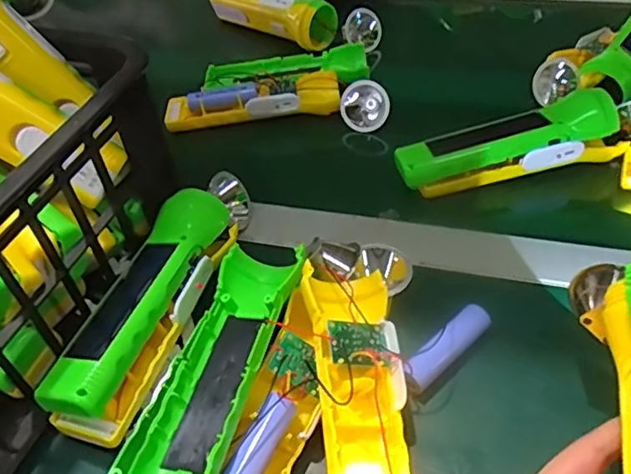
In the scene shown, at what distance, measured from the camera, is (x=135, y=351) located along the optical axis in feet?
1.084

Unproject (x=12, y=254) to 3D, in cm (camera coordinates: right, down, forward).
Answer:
(-16.3, 0.9, 31.4)

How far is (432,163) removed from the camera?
448 millimetres

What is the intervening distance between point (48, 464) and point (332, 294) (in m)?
0.188

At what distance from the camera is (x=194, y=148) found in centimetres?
56.4

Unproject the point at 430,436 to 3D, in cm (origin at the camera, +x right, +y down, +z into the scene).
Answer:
(6.3, 10.9, 32.2)

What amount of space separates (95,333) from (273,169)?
0.280 metres

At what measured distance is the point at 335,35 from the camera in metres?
0.655

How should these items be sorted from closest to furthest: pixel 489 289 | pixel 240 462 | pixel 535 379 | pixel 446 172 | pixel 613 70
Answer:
pixel 240 462
pixel 535 379
pixel 489 289
pixel 446 172
pixel 613 70

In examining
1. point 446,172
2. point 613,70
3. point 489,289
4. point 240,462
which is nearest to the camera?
point 240,462

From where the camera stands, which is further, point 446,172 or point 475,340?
point 446,172

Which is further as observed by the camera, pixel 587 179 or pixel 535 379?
pixel 587 179

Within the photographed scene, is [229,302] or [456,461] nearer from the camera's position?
[456,461]

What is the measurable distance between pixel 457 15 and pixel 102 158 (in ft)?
1.877

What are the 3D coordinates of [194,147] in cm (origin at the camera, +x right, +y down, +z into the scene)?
(-11.6, -8.6, 56.4)

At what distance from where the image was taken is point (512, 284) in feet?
1.294

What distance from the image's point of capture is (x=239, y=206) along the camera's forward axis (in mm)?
448

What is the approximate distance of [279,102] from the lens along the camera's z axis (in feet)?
1.757

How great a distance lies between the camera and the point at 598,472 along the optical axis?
0.248 metres

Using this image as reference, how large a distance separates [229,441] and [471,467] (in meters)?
0.128

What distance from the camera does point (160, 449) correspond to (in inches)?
11.59

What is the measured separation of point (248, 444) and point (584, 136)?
1.099ft

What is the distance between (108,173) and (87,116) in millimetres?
44
